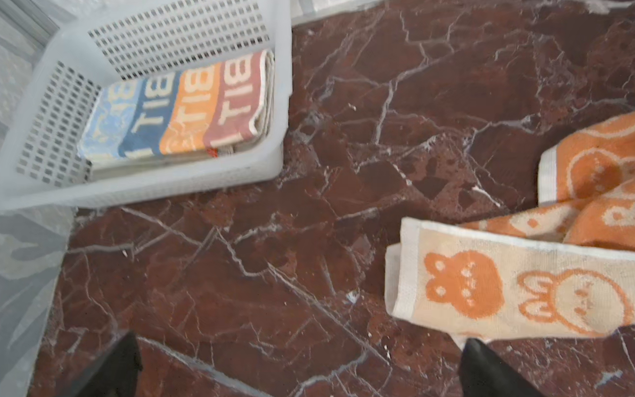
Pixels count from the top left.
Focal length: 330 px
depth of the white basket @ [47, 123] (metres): 0.400
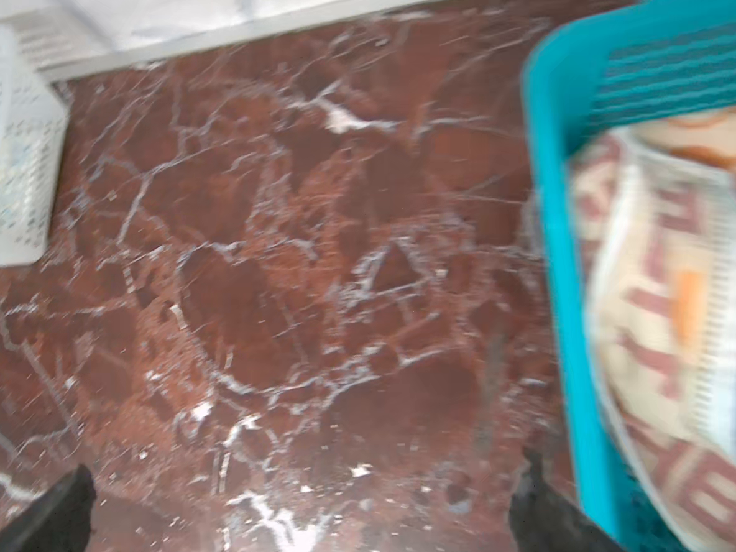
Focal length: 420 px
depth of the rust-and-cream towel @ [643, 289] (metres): 0.264
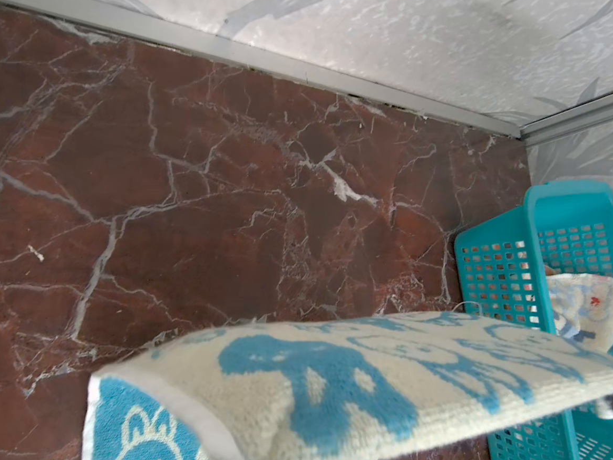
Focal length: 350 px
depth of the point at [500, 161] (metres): 0.605
